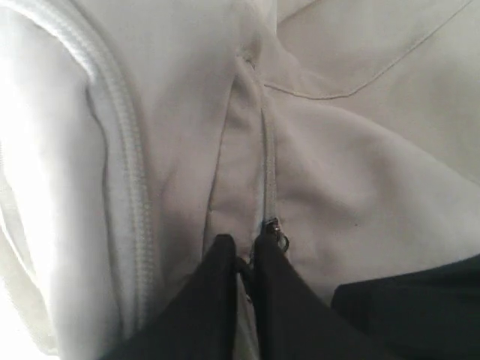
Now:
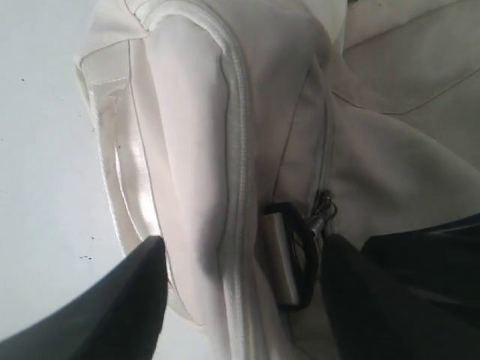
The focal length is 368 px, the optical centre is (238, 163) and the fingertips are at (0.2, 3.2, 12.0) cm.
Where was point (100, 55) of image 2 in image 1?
out of view
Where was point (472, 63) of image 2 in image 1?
[424, 25]
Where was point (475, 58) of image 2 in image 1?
[428, 19]
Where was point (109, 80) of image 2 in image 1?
out of view
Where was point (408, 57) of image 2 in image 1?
[351, 25]
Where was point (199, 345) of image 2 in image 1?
out of view
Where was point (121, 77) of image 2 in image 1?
out of view
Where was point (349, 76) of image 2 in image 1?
[287, 61]
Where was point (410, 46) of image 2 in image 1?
[352, 12]
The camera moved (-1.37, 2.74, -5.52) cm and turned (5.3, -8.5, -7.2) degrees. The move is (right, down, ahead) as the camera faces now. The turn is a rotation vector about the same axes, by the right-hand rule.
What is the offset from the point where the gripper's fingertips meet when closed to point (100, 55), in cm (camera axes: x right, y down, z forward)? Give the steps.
Match in image 1: out of view, so can't triangulate
Depth ≈ 26.2 cm
Right of the camera = (x - centre x) × depth / focal length = (100 - 238) × 26.2 / 368 = -9.8 cm
Down from the camera = (y - centre y) × depth / focal length = (55 - 163) × 26.2 / 368 = -7.7 cm
From the fingertips = (right, down, depth) - fingertips = (-9.8, -7.7, 26.2) - (0.2, 3.2, 12.0) = (-10.0, -10.9, 14.2) cm
Would the fingertips close on that exact spot? no
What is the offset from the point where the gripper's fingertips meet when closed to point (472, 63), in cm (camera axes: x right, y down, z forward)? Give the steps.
Match in image 1: (424, 25)
Lens distortion: small
Corrected for the turn = (424, 25) rotated by (-5.3, 8.5, 7.2) degrees = (507, 81)
Shift in x = 507 - 472 = 35 px
Pixels from centre = 507 - 238 = 269 px
Depth = (focal length × move right - pixels from centre × move ahead) / shift = (368 × (-1.37) - 269 × (-5.52)) / 35 = (-504.16 - (-1484.88)) / 35 = 980.72 / 35 = 28.0 cm
Right of the camera ≈ 17.6 cm
Down from the camera ≈ -7.5 cm
From the fingertips = (right, down, depth) - fingertips = (17.6, -7.5, 28.0) - (0.2, 3.2, 12.0) = (17.4, -10.7, 16.0) cm
Would the fingertips close on that exact spot? no
